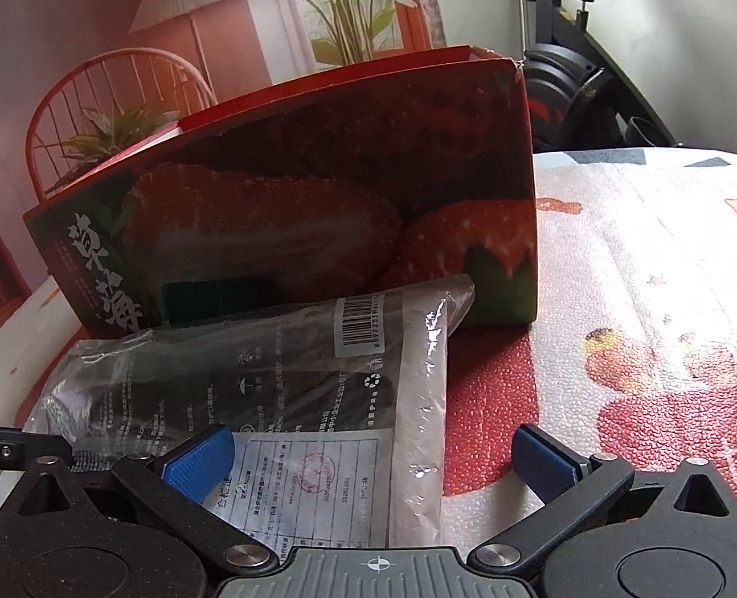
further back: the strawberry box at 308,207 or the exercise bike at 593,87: exercise bike
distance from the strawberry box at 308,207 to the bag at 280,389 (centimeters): 8.1
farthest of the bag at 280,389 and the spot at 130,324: spot at 130,324
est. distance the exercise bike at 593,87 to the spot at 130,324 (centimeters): 92.5
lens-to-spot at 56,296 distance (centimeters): 45.0
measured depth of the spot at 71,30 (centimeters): 52.9
